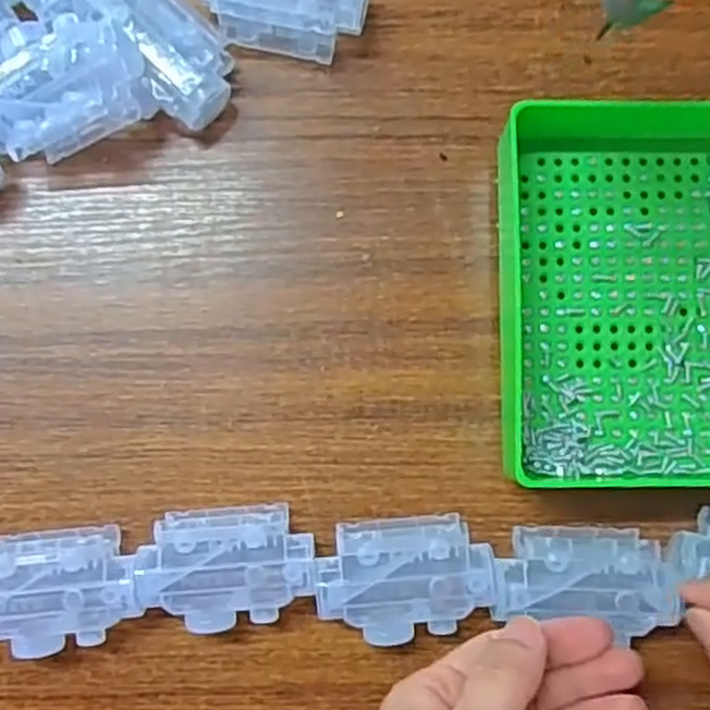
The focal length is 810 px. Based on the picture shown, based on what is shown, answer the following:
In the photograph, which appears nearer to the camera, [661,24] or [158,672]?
[158,672]

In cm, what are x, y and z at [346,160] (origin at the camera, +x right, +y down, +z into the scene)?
(-0.5, -8.3, 35.0)

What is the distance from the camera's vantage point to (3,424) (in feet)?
1.085

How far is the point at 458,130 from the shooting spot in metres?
0.356

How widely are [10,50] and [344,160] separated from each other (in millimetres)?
141

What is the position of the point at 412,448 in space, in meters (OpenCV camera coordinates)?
(0.022, 0.040, 0.340)

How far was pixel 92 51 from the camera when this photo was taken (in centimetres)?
30.0

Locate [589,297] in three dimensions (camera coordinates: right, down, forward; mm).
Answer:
(95, -23, 338)

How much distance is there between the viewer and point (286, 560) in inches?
12.09

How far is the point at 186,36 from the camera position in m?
0.325

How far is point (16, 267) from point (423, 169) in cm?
17.9

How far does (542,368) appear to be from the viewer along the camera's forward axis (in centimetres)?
33.4

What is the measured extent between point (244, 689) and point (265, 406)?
117 mm

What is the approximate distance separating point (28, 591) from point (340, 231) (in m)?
0.192

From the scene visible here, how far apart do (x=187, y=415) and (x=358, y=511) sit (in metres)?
0.082

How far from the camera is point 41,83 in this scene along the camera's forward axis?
30.7 centimetres

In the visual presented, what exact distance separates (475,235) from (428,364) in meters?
0.059

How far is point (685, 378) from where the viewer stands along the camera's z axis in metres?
0.334

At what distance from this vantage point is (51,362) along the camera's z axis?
336 mm
